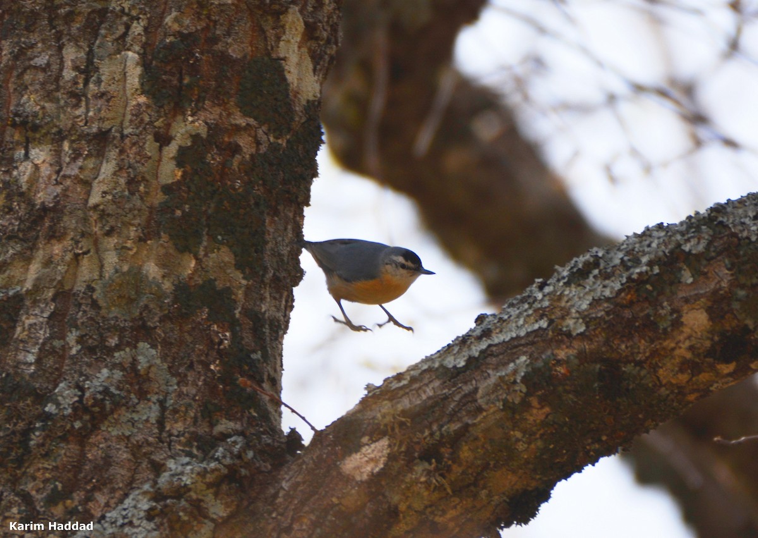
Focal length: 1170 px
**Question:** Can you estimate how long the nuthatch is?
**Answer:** My estimate is 11.8 cm.

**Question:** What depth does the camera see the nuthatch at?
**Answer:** Roughly 106.2 cm.

